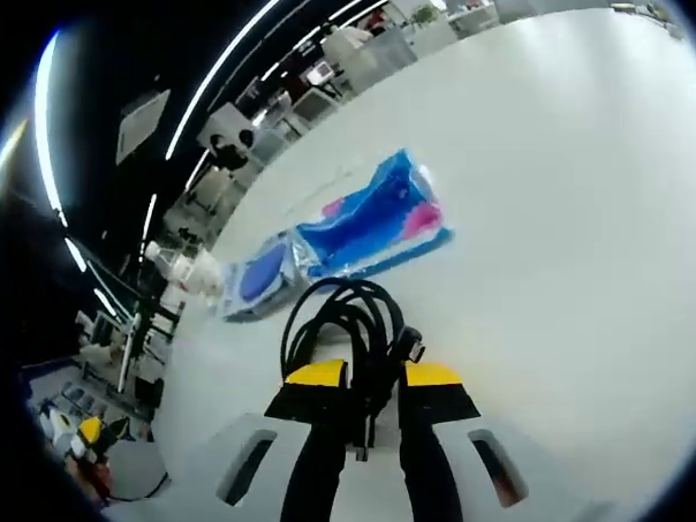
What is the Euclidean distance between the blue packet located at column 371, row 224 and the surface at column 294, row 125 (cm)?

378

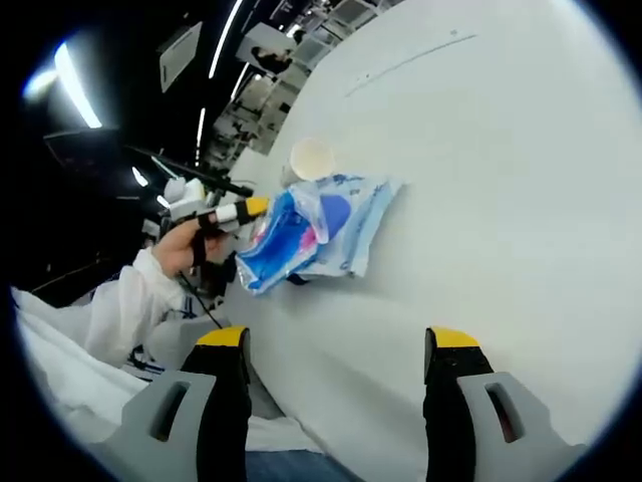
What is the Euclidean distance between the surface at column 496, row 168 and the surface at column 359, row 312 (cm)?

17

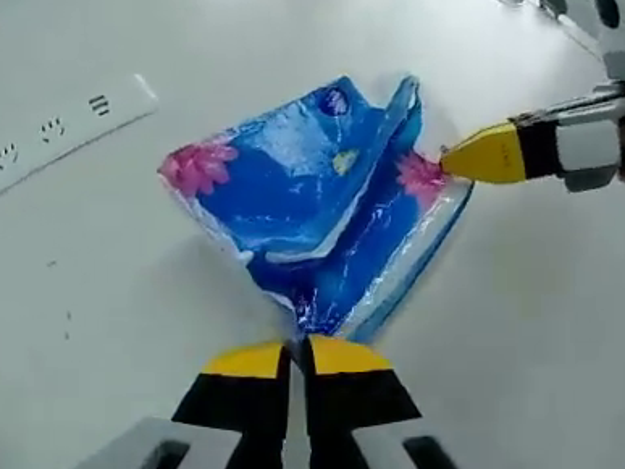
What is the Euclidean distance between the blue tissue pack located at column 310, row 191 and the white table located at column 173, row 15 (cm)?

30

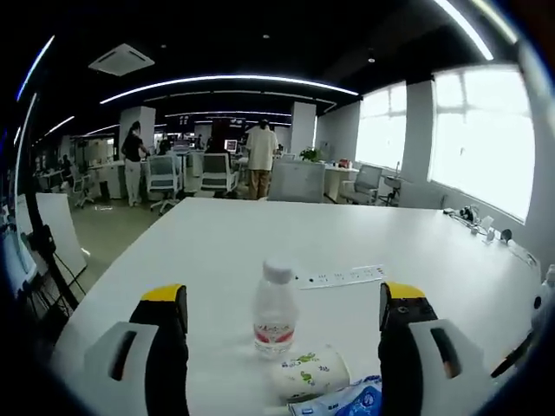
What is the Euclidean distance between the white power strip located at column 340, row 276 and the white desk located at column 260, row 234 (cm)?

28

